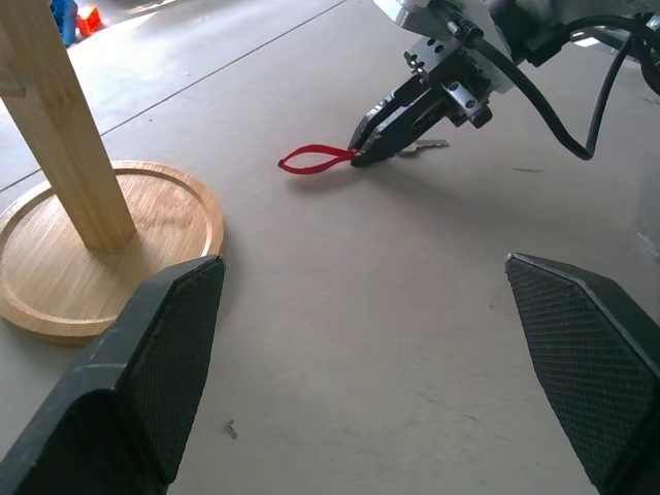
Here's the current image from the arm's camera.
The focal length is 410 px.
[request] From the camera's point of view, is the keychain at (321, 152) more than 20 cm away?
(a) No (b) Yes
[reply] b
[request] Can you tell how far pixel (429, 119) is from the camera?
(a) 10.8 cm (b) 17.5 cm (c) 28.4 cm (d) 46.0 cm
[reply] c
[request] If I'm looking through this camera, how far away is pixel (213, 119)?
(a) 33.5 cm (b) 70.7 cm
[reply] a
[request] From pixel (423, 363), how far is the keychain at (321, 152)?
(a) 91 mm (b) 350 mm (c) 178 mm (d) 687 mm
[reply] c
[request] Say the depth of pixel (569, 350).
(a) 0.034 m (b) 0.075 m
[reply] b
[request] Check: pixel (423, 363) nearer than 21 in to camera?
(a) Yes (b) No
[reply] a
